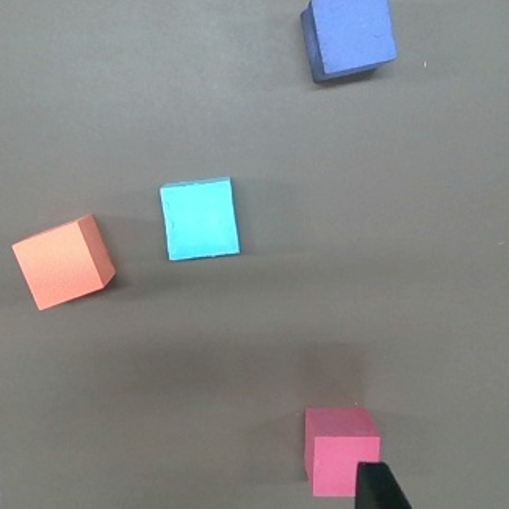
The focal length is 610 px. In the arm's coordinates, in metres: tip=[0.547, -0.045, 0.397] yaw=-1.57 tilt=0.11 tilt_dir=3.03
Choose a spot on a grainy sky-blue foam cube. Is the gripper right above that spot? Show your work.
Grainy sky-blue foam cube: at (201, 223)
Spot straight below the gripper: (210, 240)
Error right in the picture ≈ -0.007 m
Error up in the picture ≈ 0.014 m
Picture right, in the arm's axes = (cos(yaw), sin(yaw)) = (cos(-1.57), sin(-1.57)) = (0.001, -1.000)
Picture up, in the arm's axes = (-sin(yaw), cos(yaw)) = (1.000, 0.001)
Move = error right · picture right + error up · picture up = -0.007 · (0.001, -1.000) + 0.014 · (1.000, 0.001) = (0.014, 0.007) m
Goal = tip + move = (0.547, -0.045) + (0.014, 0.007) = (0.561, -0.038) m
Length of the move = √(0.014² + 0.007²) = 0.016 m
Lined up (within 0.02 m)? 0.016 < 0.02, so yes
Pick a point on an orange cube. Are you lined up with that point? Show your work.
Orange cube: at (64, 262)
Spot straight below the gripper: (210, 240)
Error right in the picture ≈ -0.120 m
Error up in the picture ≈ -0.016 m
Picture right, in the arm's axes = (cos(yaw), sin(yaw)) = (cos(-1.57), sin(-1.57)) = (0.001, -1.000)
Picture up, in the arm's axes = (-sin(yaw), cos(yaw)) = (1.000, 0.001)
Move = error right · picture right + error up · picture up = -0.120 · (0.001, -1.000) + (-0.016) · (1.000, 0.001) = (-0.016, 0.120) m
Goal = tip + move = (0.547, -0.045) + (-0.016, 0.120) = (0.531, 0.075) m
Length of the move = √((-0.016)² + 0.120²) = 0.121 m
Lined up (within 0.02 m)? 0.121 ≥ 0.02, so no
